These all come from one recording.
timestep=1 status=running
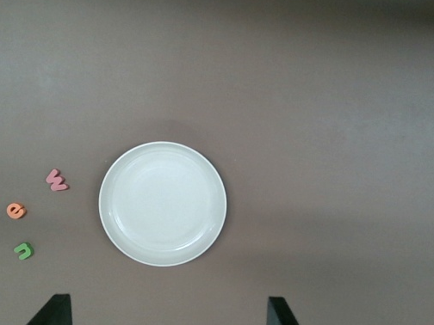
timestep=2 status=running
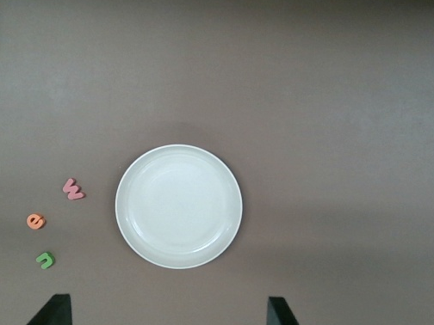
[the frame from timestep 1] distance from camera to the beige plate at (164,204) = 0.537 m
